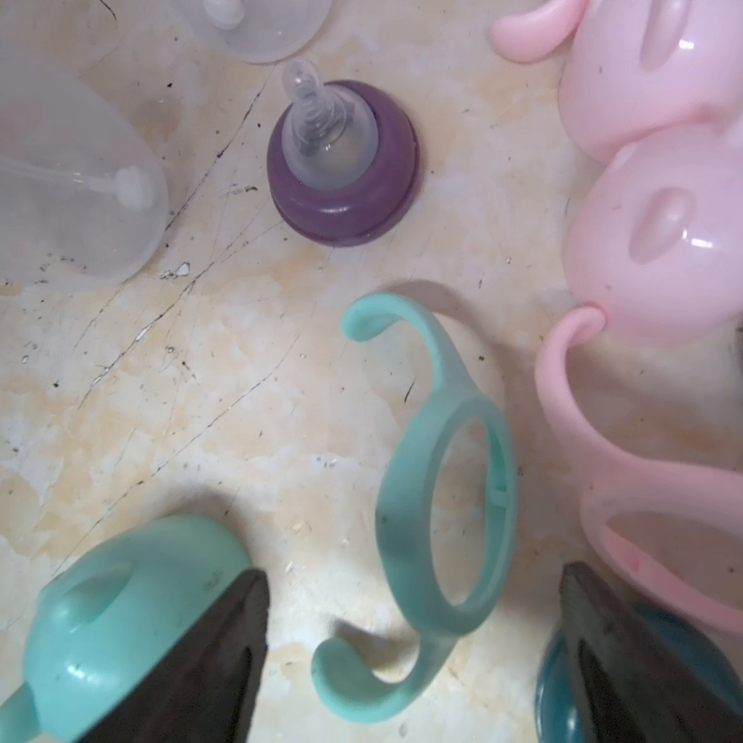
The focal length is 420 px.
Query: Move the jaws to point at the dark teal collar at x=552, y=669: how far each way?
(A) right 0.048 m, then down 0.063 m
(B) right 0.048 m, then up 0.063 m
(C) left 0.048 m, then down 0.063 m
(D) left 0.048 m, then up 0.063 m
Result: A
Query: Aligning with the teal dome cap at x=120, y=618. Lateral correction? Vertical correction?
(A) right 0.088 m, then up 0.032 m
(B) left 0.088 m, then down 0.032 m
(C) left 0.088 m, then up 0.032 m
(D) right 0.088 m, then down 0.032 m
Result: B
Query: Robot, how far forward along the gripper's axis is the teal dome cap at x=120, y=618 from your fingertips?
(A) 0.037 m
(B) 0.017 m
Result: B
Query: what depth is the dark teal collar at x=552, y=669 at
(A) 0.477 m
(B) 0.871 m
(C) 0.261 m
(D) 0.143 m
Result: D
